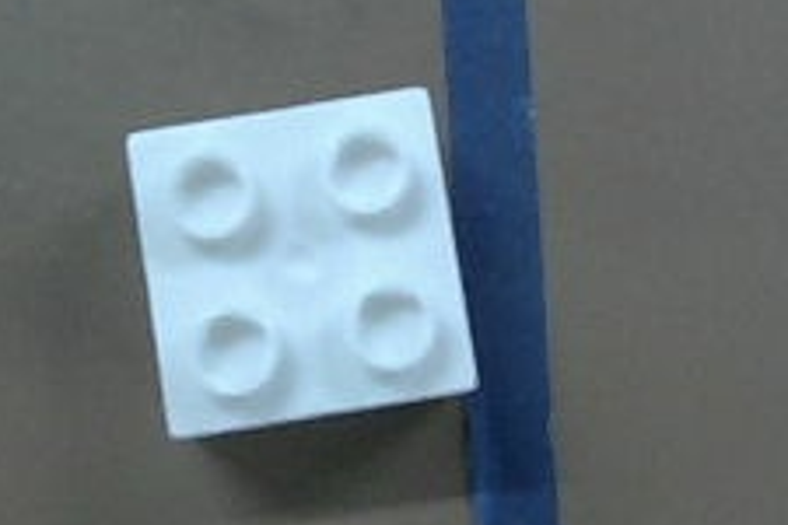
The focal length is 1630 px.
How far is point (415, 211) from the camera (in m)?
0.165
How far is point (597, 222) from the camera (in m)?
0.187
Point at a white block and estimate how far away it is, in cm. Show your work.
Pixel: (295, 250)
Opposite edges: (273, 109), (324, 413)
Size in the image = sqrt((324 - 273)^2 + (413 - 109)^2) = 308 px
Actual size ≈ 3.1 cm
Distance = focal length * actual size / size in the image = 1630 * 3.1 / 308 = 16.4 cm
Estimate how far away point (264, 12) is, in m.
0.188
